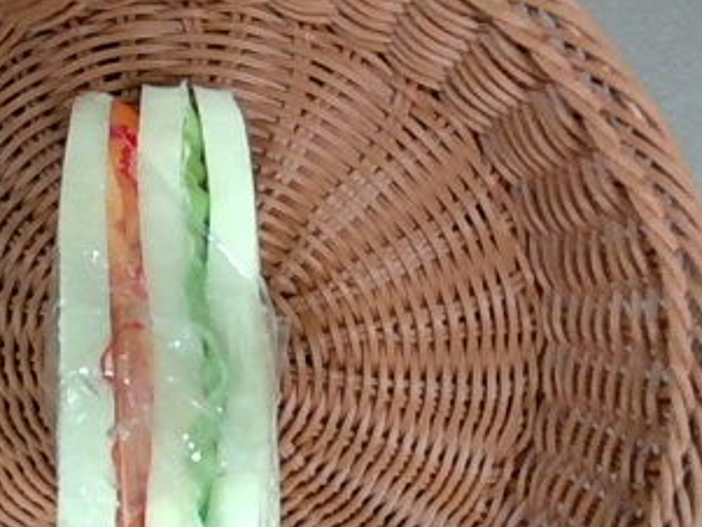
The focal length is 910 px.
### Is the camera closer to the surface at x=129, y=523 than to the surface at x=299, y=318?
yes

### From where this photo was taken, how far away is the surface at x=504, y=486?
approx. 29.7cm

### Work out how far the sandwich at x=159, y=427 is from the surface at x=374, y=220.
approx. 10.3cm

